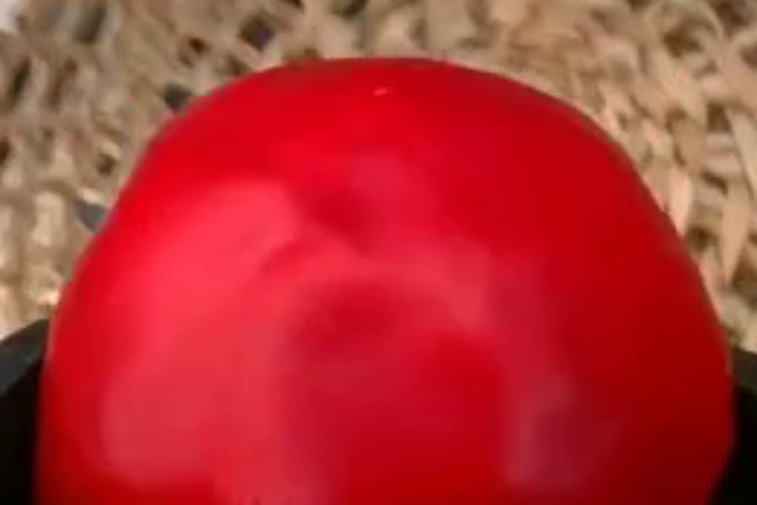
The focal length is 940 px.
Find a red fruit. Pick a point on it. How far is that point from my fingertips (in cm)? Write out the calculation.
Where the fingertips would meet: pixel (352, 373), depth ≈ 11.0 cm
Red fruit: pixel (384, 419), depth ≈ 7.1 cm
Forward = object depth − fingertip depth = 7.1 − 11.0 = -3.9 cm
Right of the fingertips ≈ -0.1 cm
Down from the fingertips ≈ -0.3 cm
Total distance = √(forward² + right² + down²) = √((-3.9)² + (-0.1)² + (-0.3)²) = 3.9 cm
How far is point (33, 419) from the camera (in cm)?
9.0
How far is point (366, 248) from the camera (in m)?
0.07
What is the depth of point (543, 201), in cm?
7.7
